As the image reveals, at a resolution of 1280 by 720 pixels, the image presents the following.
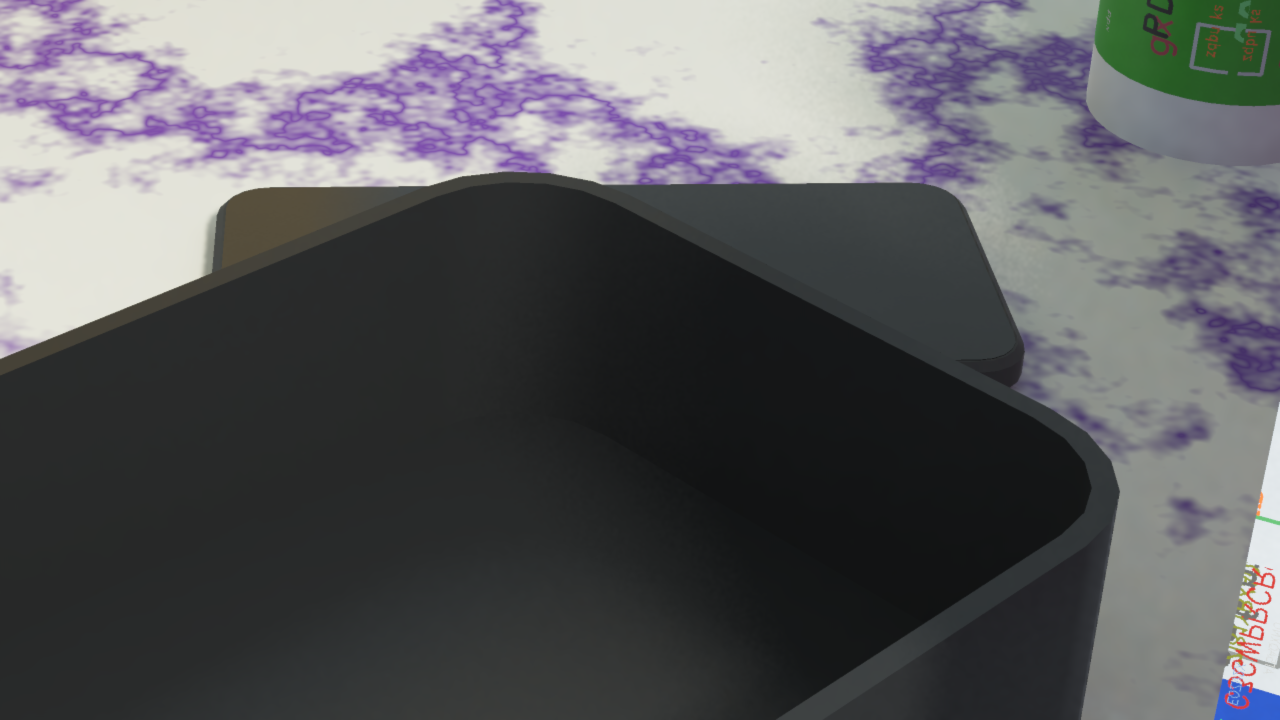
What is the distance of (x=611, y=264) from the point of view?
452mm

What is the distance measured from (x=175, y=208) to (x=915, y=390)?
7.79 inches

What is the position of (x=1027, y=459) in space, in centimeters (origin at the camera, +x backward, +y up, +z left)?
(-39.7, -1.5, -6.0)

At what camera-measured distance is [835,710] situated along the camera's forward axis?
33.1cm

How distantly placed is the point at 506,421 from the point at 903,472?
3.44 inches

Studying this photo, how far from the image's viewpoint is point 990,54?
0.626 metres

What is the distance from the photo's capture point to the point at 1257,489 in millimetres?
470

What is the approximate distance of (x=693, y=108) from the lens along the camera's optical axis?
1.948 feet

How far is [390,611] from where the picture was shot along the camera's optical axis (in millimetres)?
423

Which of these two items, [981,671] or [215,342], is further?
[215,342]

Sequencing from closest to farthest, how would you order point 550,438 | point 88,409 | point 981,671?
point 981,671, point 88,409, point 550,438

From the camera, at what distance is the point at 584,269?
0.456 m

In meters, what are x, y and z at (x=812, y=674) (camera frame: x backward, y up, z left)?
(-0.414, -0.050, -0.028)

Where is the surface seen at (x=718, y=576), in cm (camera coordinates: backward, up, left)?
(-43.5, -3.7, -1.3)

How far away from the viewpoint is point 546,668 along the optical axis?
0.412 metres

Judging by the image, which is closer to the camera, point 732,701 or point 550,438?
point 732,701

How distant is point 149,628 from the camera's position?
41.6 cm

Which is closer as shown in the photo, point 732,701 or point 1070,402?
point 732,701

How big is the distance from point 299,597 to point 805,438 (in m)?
0.088

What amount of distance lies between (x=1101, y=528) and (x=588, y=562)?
0.102m

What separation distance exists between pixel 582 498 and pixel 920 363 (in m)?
0.076

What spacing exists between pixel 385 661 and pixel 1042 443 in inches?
4.31

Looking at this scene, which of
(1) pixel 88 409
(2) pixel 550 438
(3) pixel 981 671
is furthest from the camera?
(2) pixel 550 438
